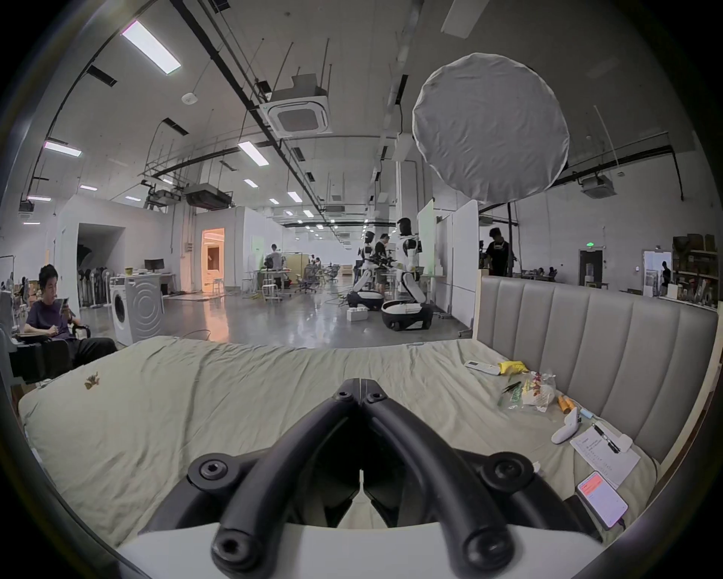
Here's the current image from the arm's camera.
Depth comparison of the surface at column 449, row 283 and the surface at column 331, row 168: the farther is the surface at column 331, row 168.
In camera coordinates, the surface at column 516, row 176 has a depth of 3 feet.
Of the two, the surface at column 448, row 183 and the surface at column 425, row 242, the farther is the surface at column 425, row 242.
Between the surface at column 347, row 247 and the surface at column 409, row 299, the nearer to the camera turns out to be the surface at column 409, row 299.
The surface at column 516, row 176 and the surface at column 449, row 283 are 9 feet apart.
